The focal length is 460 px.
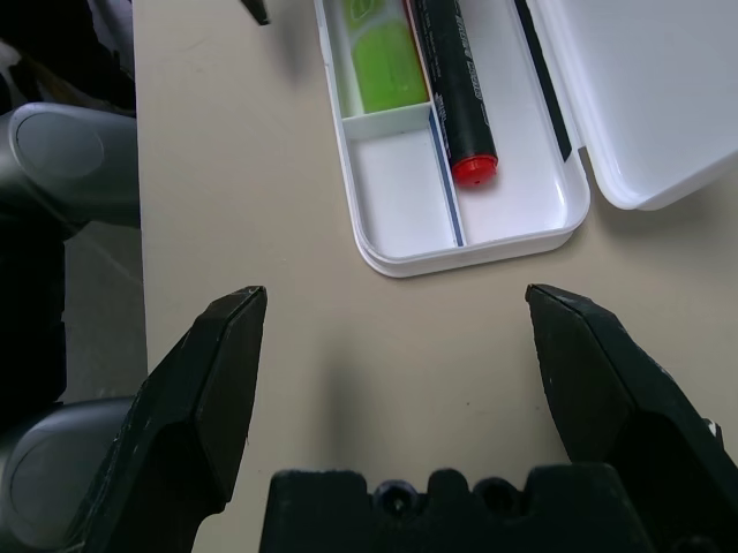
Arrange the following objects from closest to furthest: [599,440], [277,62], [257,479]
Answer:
[599,440]
[257,479]
[277,62]

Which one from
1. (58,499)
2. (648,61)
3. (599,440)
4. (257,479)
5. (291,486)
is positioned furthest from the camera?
(58,499)

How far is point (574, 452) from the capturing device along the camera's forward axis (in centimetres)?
9.3

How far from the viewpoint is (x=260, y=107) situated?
200 millimetres

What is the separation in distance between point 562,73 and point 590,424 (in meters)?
0.140

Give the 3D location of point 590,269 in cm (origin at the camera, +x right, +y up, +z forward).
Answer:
(8.5, 0.2, 16.6)

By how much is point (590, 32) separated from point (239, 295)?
0.505 ft

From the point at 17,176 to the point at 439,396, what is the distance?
0.327 metres

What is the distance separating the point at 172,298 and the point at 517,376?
0.449 ft

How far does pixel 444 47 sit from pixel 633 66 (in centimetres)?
6.6

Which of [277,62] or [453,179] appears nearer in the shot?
[453,179]

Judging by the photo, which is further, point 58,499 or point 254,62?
point 58,499

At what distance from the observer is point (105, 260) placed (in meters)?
1.072

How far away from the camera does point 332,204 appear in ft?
0.604

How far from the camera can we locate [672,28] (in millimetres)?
129

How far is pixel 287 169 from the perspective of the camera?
7.50 inches

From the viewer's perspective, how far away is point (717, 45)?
11.7 centimetres

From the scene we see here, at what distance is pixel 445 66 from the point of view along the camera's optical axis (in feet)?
0.558

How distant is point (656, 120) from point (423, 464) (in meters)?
0.134

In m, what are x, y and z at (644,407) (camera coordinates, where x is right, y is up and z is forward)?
(0.047, -0.022, 0.074)

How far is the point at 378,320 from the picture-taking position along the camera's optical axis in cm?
17.1

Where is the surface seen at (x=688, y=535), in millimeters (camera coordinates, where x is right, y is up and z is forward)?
(50, -40, 68)

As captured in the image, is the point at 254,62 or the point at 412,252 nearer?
the point at 412,252
